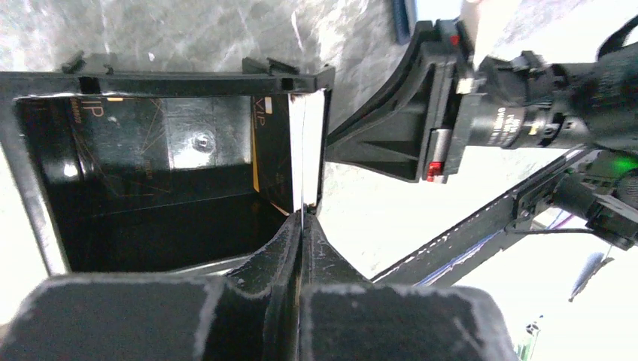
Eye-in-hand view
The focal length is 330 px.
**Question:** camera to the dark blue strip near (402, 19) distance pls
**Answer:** 271 mm.

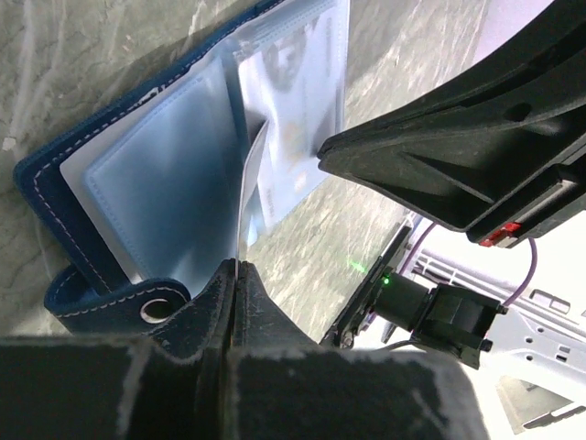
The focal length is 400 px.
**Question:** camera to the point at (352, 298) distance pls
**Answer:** 491 mm.

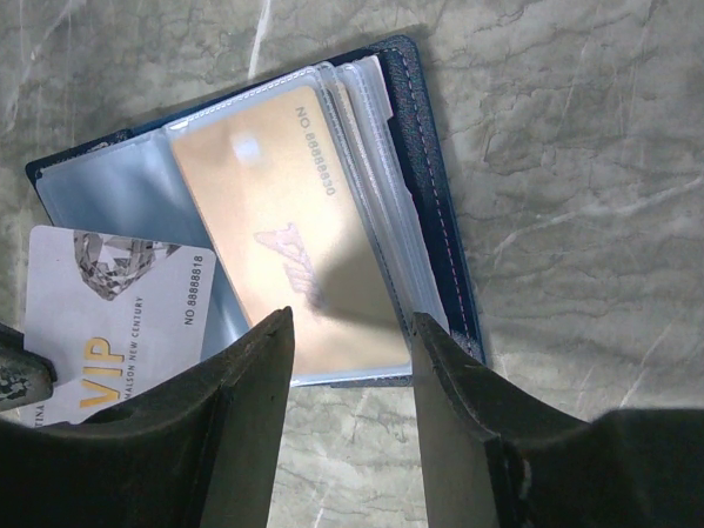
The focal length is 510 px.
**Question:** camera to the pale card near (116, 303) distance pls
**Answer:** 171 mm.

